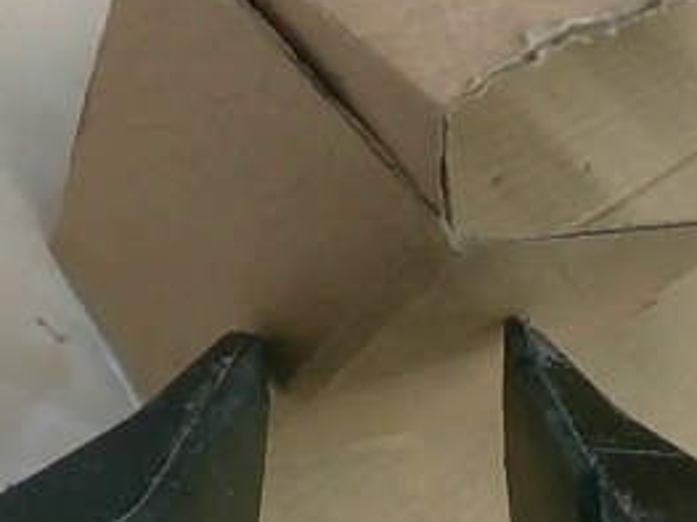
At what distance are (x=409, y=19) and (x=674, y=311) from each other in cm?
17.1

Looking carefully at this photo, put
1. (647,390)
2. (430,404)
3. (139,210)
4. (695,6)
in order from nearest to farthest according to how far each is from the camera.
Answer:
(139,210), (430,404), (647,390), (695,6)

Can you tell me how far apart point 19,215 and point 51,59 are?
3.2 cm

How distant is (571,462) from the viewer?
94mm

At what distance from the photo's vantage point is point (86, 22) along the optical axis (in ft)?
0.670

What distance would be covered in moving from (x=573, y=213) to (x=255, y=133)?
144 millimetres

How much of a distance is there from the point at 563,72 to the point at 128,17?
0.154 metres

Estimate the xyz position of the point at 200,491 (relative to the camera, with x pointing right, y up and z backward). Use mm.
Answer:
(-14, -21, -96)

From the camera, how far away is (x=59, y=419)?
0.182 m

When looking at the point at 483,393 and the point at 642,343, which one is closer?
the point at 483,393

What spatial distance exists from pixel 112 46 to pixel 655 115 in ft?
0.575

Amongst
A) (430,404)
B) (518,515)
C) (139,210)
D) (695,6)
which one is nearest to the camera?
(518,515)

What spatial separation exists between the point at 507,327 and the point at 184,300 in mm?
48

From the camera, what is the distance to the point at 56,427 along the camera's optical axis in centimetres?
18.1

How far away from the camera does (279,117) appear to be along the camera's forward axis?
11.5 centimetres

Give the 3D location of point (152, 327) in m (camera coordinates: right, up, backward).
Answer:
(-0.032, -0.011, -0.170)

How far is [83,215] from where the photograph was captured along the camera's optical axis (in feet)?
0.559

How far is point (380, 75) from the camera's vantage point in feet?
0.326

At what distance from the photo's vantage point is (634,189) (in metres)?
0.259

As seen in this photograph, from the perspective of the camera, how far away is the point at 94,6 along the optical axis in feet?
0.675

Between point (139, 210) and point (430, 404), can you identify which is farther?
point (430, 404)

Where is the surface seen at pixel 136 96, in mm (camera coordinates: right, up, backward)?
(-28, 22, -137)

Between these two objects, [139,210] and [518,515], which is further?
[139,210]
